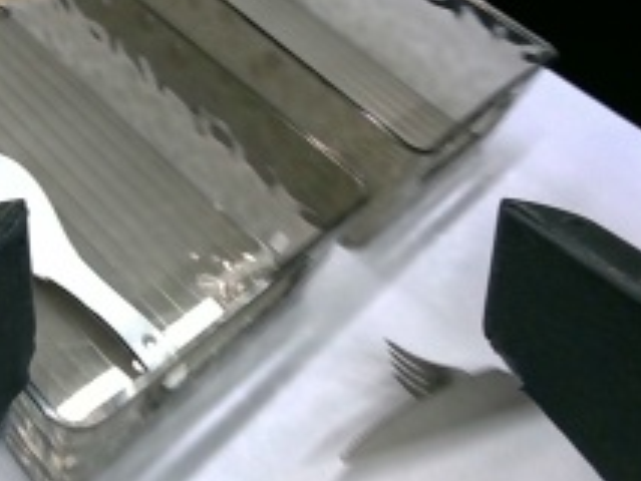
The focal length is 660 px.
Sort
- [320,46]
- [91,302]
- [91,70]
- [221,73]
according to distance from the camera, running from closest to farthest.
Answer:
1. [91,302]
2. [221,73]
3. [91,70]
4. [320,46]

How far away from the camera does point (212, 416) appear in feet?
0.876

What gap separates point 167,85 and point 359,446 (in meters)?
0.187

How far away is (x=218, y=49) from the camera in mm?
330

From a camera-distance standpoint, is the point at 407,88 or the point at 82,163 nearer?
the point at 82,163

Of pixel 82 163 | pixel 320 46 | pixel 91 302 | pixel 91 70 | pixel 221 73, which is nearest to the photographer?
pixel 91 302

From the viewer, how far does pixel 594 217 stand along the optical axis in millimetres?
436

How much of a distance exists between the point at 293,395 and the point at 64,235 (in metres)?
0.121

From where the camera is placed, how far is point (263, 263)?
1.054ft

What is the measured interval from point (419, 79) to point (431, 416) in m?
0.233

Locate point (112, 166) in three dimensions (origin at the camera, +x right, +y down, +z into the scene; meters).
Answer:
(-0.107, -0.038, 0.322)

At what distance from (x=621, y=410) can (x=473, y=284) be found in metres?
0.287

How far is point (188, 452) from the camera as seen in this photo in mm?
255

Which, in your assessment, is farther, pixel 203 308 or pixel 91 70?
pixel 91 70

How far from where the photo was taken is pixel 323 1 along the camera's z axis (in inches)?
18.17

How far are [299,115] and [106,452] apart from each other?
0.178m

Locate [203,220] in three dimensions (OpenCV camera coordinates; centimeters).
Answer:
(-5.9, -1.0, 32.3)

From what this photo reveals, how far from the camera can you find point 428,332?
335 millimetres

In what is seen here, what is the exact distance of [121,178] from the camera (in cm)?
32.0

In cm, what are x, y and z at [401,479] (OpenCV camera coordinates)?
(3.1, 9.7, 28.3)

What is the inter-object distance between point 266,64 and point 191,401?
16.2cm

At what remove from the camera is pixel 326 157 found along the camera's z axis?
27.3 cm

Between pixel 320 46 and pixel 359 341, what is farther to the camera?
pixel 320 46
